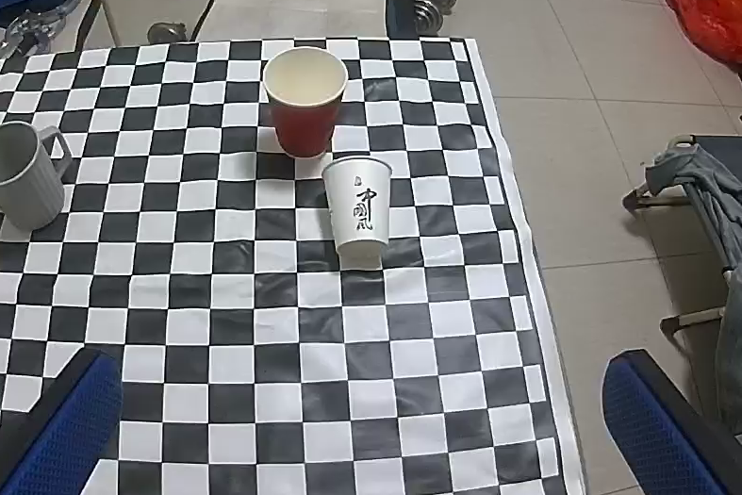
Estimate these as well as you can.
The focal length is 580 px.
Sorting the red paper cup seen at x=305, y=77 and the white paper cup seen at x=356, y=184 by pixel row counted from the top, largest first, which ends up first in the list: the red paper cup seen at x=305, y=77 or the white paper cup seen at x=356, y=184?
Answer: The white paper cup
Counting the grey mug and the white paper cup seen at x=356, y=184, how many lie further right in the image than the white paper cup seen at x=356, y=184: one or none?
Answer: None
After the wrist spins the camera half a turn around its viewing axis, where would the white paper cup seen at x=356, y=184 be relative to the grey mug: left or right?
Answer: Left
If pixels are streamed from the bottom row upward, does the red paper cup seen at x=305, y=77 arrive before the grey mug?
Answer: No
